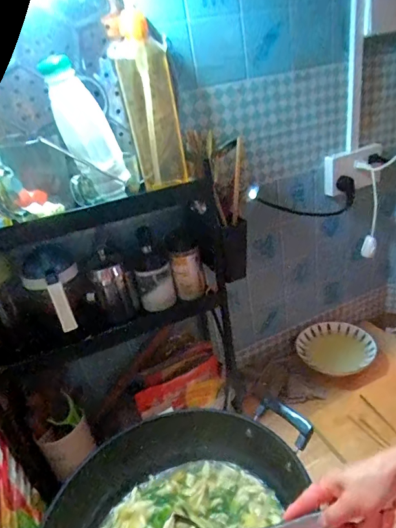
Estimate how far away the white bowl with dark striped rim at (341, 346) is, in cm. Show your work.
Edges: (295, 349), (377, 349)
Actual span: about 21.5 cm
Apparent span = 377 - 295 = 82 px
Focal length: about 380 px
Distance = focal length * actual span / apparent span = 380 * 21.5 / 82 = 99.6 cm
